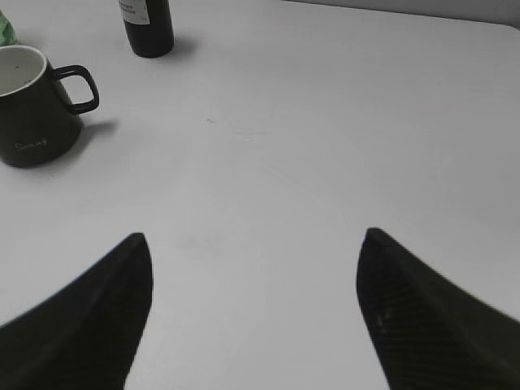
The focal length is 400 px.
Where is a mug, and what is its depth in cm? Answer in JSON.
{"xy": [34, 106], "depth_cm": 36.0}
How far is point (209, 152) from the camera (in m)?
0.425
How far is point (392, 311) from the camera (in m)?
0.098
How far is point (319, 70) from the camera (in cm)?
51.9
